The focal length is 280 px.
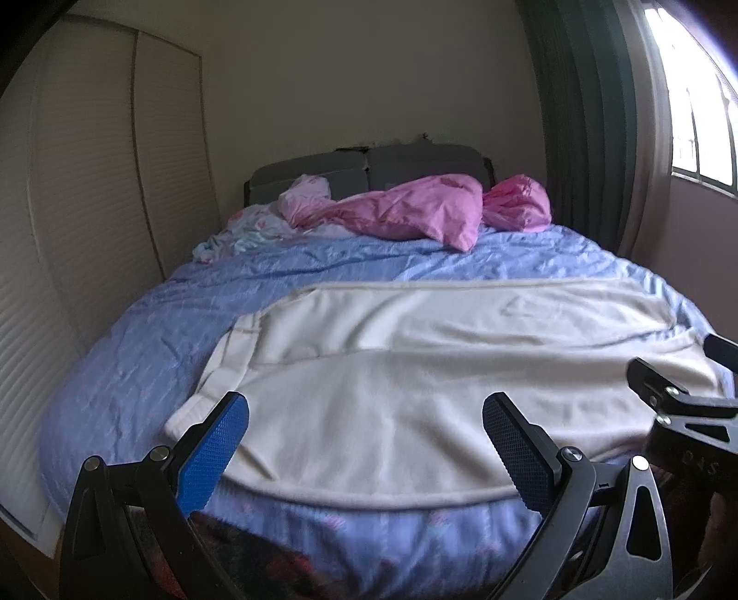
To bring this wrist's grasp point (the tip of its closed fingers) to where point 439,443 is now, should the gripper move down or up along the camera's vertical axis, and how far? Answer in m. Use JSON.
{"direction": "down", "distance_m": 0.106}

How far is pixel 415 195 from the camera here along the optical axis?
32.32 inches

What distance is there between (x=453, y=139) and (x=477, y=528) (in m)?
2.379

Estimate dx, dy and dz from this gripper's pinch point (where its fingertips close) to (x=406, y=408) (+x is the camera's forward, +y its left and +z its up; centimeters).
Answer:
(18.7, -4.9, -7.7)

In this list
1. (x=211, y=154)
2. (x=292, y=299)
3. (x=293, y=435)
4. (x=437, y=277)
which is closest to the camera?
(x=293, y=435)

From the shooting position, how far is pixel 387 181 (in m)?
1.820

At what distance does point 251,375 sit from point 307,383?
9.1 centimetres

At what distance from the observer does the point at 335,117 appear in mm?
1829

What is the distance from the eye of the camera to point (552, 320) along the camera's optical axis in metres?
0.427

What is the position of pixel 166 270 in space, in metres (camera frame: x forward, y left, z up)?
(1.543, 1.327, 0.284)

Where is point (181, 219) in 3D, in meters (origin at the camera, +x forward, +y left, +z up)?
(1.680, 1.348, 0.691)

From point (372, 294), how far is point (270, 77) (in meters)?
2.350

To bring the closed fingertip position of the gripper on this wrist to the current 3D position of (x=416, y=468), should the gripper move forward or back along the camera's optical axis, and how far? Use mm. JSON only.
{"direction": "forward", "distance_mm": 127}

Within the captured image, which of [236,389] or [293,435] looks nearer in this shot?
[293,435]

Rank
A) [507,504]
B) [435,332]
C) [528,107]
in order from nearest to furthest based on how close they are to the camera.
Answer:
[507,504], [435,332], [528,107]

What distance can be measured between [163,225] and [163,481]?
2.038 meters

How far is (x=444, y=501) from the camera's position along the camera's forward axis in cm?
22.3

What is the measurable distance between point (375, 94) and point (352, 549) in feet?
8.079

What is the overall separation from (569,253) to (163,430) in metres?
1.034

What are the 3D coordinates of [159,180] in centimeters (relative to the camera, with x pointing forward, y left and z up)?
(137.6, 138.6, 89.5)

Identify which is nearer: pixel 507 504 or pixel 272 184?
pixel 507 504

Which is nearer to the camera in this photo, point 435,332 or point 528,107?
point 435,332

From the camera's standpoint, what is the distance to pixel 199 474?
0.068m

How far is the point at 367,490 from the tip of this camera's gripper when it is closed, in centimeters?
17.8

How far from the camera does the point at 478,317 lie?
458 millimetres

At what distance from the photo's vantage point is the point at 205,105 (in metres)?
1.704

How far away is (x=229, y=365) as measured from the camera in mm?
385
